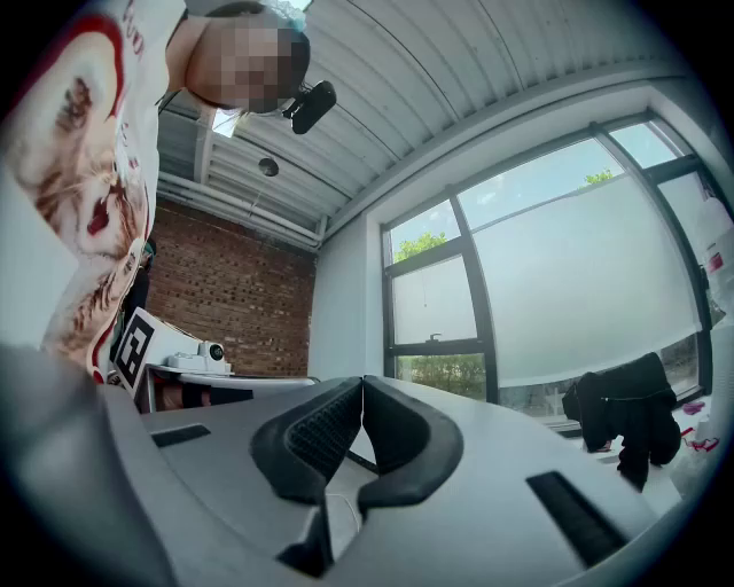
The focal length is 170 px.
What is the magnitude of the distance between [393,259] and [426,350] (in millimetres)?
1050

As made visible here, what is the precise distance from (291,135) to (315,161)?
0.368 metres

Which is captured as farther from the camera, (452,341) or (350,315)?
(350,315)

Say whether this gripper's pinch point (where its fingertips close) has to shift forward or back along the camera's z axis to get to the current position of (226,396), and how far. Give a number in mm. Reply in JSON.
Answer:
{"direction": "back", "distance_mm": 21}

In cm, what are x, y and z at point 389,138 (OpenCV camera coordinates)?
(24.0, -149.9, 137.1)

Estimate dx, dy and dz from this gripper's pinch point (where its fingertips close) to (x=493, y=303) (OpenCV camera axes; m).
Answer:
(0.956, 0.047, 0.993)

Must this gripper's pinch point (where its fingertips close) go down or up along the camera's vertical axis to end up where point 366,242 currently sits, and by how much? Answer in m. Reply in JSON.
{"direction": "up", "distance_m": 0.571}

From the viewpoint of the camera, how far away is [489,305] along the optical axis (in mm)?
1083

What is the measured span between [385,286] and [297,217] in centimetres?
161.8

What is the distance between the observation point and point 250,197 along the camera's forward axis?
1818 millimetres

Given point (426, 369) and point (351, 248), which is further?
point (351, 248)

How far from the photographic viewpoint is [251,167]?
1.473 m

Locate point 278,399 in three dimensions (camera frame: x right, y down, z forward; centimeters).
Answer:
(-4.3, 5.5, 7.2)

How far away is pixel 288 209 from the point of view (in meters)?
2.132

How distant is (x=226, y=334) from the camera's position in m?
1.549

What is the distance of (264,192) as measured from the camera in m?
1.772

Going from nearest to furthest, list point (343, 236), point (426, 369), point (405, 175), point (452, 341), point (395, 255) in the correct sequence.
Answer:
point (452, 341) < point (426, 369) < point (405, 175) < point (395, 255) < point (343, 236)

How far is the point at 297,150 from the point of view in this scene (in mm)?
1436

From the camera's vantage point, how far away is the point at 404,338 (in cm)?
156.8

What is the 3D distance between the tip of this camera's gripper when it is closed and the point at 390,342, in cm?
160.4

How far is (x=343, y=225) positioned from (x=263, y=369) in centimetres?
212.5

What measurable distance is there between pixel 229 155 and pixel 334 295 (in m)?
2.029

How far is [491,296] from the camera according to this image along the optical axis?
3.682 feet

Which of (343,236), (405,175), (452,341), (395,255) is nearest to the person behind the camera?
(452,341)

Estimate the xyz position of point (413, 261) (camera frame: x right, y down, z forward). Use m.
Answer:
(0.483, -0.278, 1.674)

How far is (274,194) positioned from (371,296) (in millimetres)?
1745

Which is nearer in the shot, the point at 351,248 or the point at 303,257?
the point at 351,248
